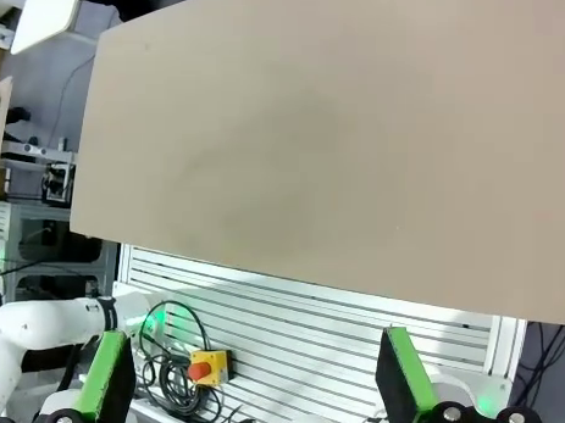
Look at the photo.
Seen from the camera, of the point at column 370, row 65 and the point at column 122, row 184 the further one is the point at column 122, row 184.
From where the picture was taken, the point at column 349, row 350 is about 0.817 meters away.
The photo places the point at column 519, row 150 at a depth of 0.558 meters.
